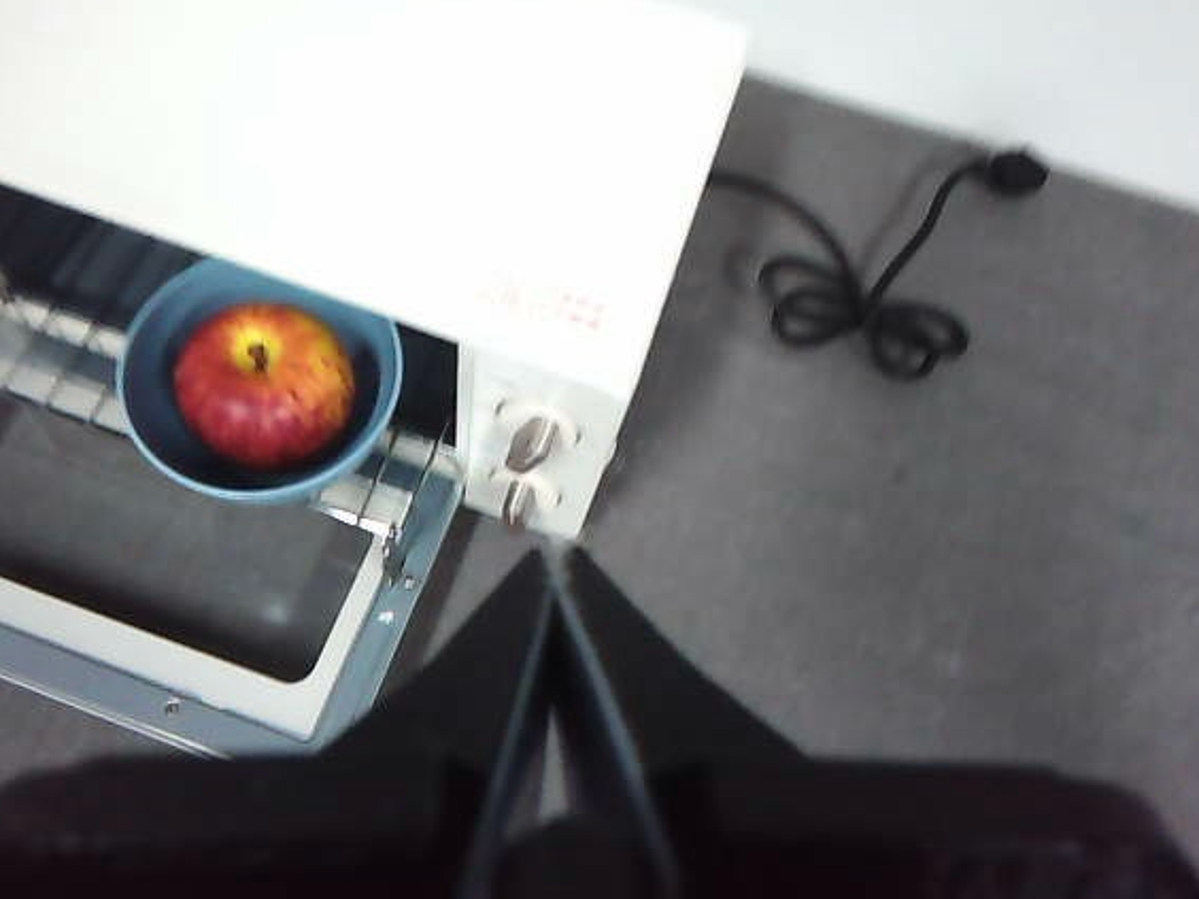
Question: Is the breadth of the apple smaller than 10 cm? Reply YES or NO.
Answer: YES.

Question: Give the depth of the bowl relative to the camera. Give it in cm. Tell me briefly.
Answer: Approximately 43.5 cm.

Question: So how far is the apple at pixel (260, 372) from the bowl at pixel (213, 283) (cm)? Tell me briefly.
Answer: Straight line: 5.8 cm.

